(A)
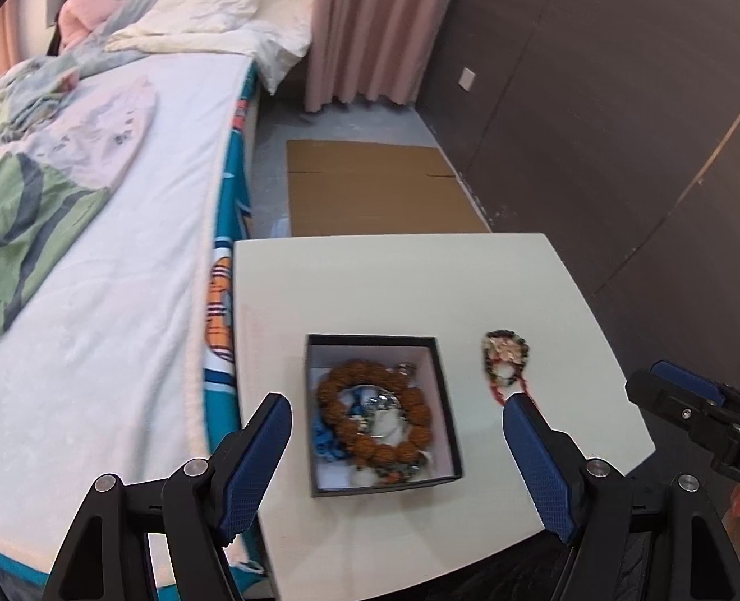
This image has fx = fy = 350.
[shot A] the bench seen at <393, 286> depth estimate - 37.5 centimeters
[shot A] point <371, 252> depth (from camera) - 39.7 centimeters
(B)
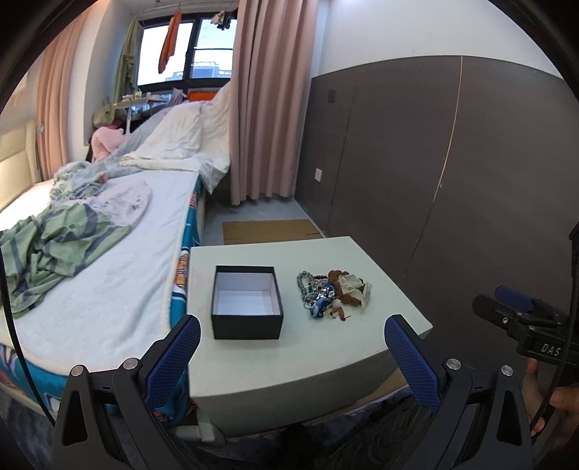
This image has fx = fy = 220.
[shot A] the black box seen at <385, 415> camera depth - 27.5 centimeters
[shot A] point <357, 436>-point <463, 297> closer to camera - point <357, 436>
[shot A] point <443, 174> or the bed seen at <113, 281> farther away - point <443, 174>
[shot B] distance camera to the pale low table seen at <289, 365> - 29.3 centimeters
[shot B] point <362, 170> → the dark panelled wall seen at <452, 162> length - 57.0 centimeters
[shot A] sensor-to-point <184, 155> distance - 44.6 centimeters
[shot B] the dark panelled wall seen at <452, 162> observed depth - 59.0 centimeters
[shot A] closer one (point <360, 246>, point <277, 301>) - point <277, 301>
